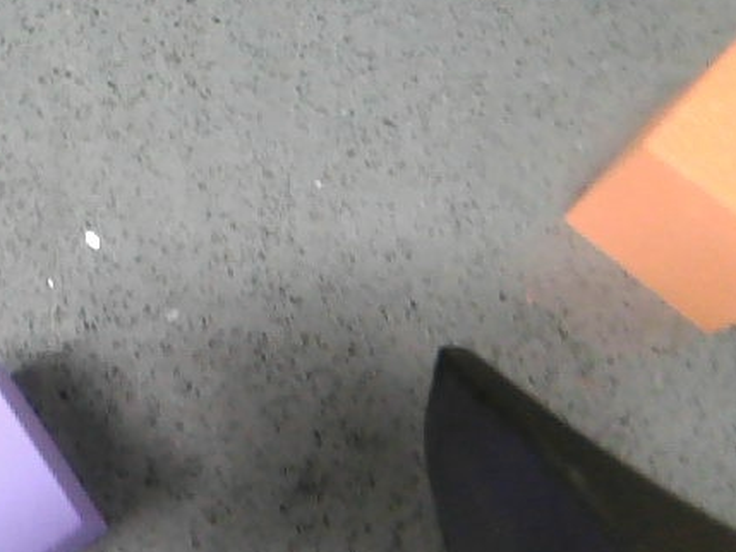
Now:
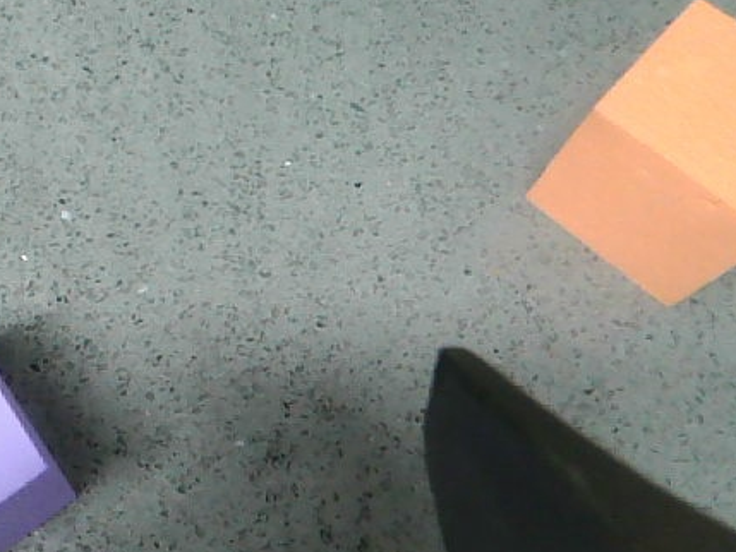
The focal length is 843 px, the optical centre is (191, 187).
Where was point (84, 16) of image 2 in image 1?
[108, 27]
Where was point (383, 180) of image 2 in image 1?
[417, 201]
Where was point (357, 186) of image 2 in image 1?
[390, 207]
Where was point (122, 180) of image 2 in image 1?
[149, 202]
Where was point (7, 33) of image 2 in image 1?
[29, 46]
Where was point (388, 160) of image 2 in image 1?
[422, 180]
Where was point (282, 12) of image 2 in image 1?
[312, 22]
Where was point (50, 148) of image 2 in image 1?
[75, 167]
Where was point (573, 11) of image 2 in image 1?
[616, 19]
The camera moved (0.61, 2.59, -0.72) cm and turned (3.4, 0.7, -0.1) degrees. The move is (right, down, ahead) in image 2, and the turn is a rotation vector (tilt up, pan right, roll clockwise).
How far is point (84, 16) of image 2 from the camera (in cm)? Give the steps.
Same point in image 1: (108, 27)
Lens distortion: small
Corrected for the turn = (108, 27) rotated by (-3.4, -0.7, 0.1) degrees = (99, 78)
Disparity in y = 78 - 16 = 62 px
Pixels from centre = 78 - 187 = -109 px
Depth = (focal length × move down - pixels from centre × move ahead) / disparity = (843 × 2.59 - (-109) × (-0.72)) / 62 = (2183.37 - 78.48) / 62 = 2104.89 / 62 = 33.9 cm
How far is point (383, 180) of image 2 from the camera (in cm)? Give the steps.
Same point in image 1: (417, 201)
Lens distortion: small
Corrected for the turn = (417, 201) rotated by (-3.4, -0.7, 0.1) degrees = (407, 251)
Disparity in y = 251 - 180 = 71 px
Pixels from centre = 251 - 187 = 64 px
Depth = (focal length × move down - pixels from centre × move ahead) / disparity = (843 × 2.59 - 64 × (-0.72)) / 71 = (2183.37 - (-46.08)) / 71 = 2229.45 / 71 = 31.4 cm
